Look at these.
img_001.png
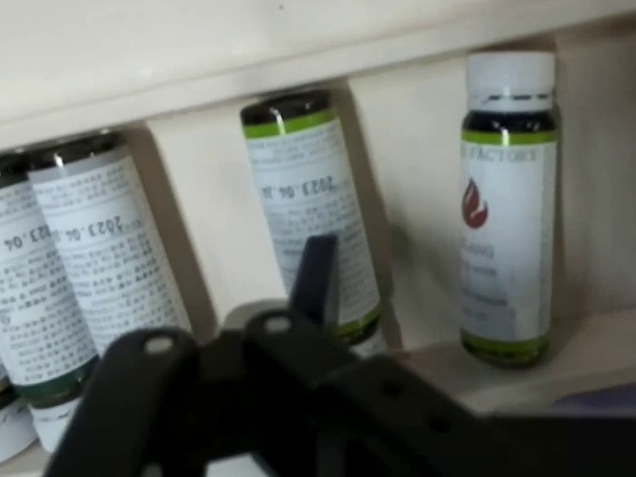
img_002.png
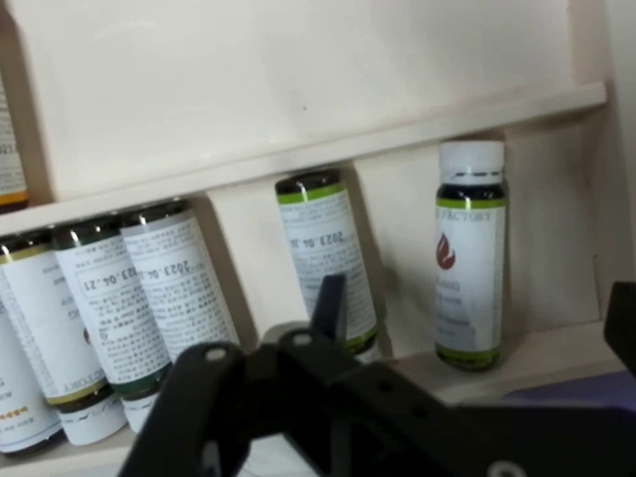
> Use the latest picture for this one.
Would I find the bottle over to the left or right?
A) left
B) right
B
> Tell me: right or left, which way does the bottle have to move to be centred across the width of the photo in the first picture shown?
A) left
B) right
A
